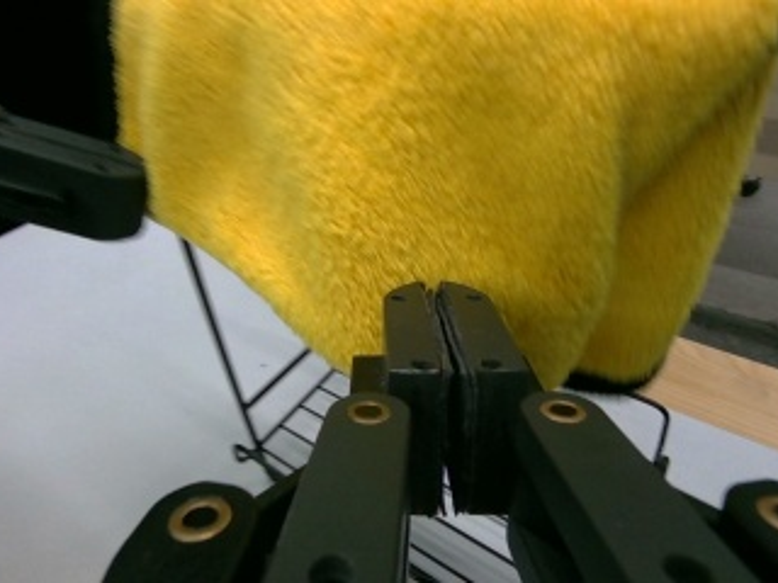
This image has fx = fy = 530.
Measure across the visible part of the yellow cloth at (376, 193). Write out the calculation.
True size ≈ 15.6 cm
Edge pixels: (151, 193), (735, 193)
Apparent size = 735 - 151 = 584 px
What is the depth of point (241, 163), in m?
0.149
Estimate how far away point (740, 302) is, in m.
1.324
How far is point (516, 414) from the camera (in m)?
0.077
